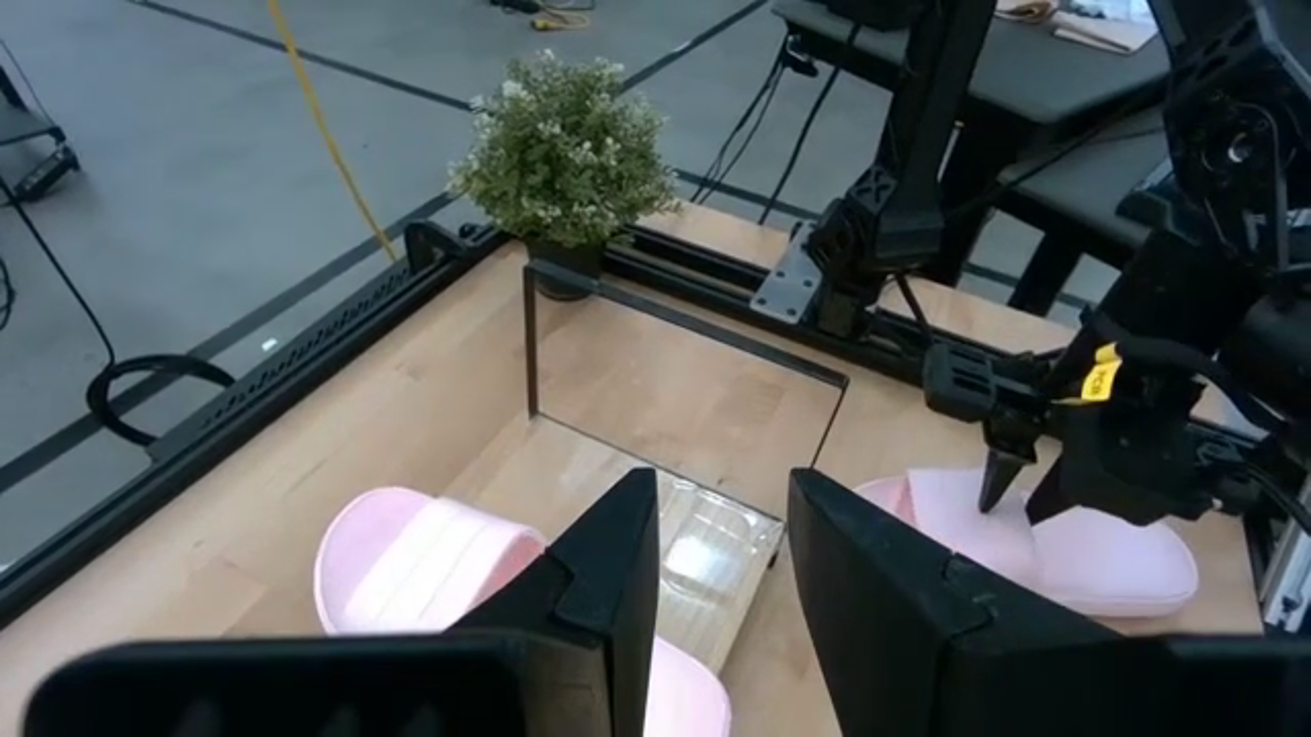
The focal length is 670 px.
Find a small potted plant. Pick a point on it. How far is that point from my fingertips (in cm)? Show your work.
Where the fingertips would meet: at (722, 491), depth ≈ 11.0 cm
Small potted plant: at (562, 172), depth ≈ 53.0 cm
Ahead = object depth - fingertip depth = 53.0 - 11.0 = 42.0 cm
Right of the fingertips ≈ -8.9 cm
Down from the fingertips ≈ -18.1 cm
Total distance = sqrt(ahead^2 + right^2 + down^2) = sqrt(42.0^2 + (-8.9)^2 + (-18.1)^2) = 46.6 cm
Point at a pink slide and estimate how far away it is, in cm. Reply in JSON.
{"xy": [1113, 570], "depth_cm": 46.1}
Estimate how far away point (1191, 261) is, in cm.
30.7
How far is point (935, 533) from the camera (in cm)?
44.9
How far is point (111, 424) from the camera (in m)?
1.35
